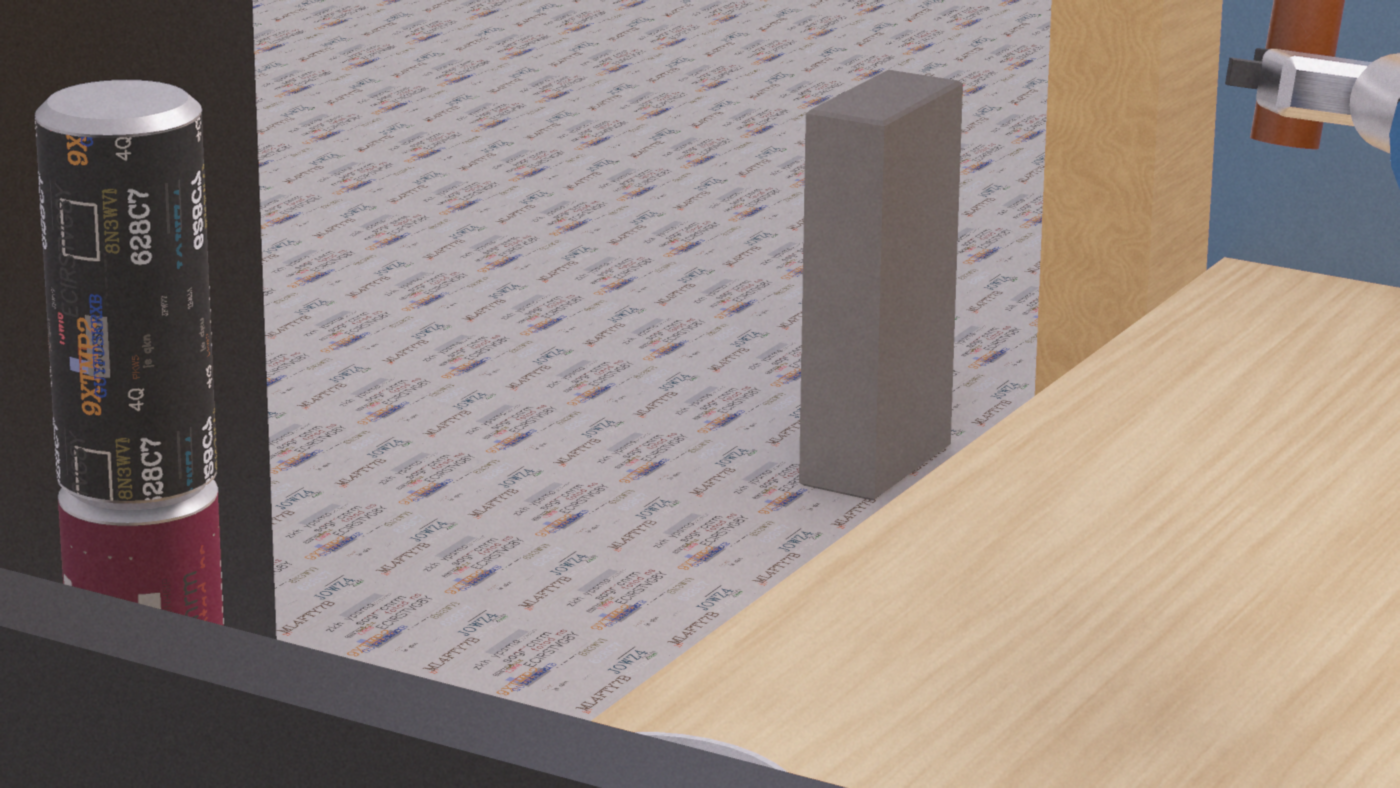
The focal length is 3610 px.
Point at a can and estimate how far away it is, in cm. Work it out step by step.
Location: (127, 293)
Edge pixels: (116, 80), (138, 509)
Apparent span = sqrt((138 - 116)^2 + (509 - 80)^2) = 430 px
True span ≈ 14.1 cm
Distance from the camera = focal length * true span / apparent span = 3610 * 14.1 / 430 = 118.4 cm
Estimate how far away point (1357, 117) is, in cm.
154.0
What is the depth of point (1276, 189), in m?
2.289
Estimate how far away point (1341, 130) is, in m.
2.255
